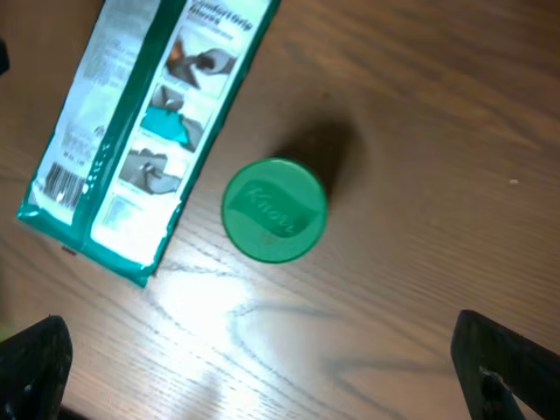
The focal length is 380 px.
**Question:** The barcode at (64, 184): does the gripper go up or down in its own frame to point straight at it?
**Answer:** down

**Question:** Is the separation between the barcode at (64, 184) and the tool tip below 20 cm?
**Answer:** no

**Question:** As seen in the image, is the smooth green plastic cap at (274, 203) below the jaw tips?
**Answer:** no

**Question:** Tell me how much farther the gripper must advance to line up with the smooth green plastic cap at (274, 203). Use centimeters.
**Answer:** 14.0 cm

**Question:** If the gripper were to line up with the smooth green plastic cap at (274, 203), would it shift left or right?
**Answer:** right

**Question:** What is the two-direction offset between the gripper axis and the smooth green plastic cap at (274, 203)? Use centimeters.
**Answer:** 1.1 cm right, 2.2 cm down

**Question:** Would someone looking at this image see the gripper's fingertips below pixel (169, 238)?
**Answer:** yes

